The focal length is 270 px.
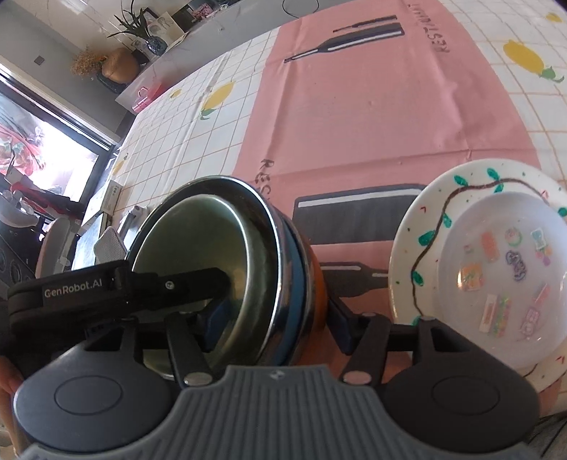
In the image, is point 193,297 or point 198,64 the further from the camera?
point 198,64

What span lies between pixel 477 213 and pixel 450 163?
55 mm

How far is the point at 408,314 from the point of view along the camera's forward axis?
134 mm

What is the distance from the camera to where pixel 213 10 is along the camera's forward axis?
137.5 centimetres

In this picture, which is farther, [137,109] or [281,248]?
[137,109]

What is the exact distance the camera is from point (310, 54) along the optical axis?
1.039 ft

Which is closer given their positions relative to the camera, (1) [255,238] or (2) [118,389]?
(2) [118,389]

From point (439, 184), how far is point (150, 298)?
0.182 m

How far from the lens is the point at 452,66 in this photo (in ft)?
0.642

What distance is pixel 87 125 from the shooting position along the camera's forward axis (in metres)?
1.902

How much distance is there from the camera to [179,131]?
42.3cm

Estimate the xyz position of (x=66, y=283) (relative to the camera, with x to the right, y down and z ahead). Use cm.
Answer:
(-10.1, 2.4, 9.4)

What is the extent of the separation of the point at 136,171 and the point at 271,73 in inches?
12.46

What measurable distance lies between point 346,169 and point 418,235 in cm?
9.2

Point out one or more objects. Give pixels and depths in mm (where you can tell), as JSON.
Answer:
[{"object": "clear sticker-covered bowl", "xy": [506, 278]}, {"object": "painted vine", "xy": [437, 226], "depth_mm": 144}]

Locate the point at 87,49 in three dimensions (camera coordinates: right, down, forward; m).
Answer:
(-1.771, -1.672, 1.535)

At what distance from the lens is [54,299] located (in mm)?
89

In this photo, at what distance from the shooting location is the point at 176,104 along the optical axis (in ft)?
1.635
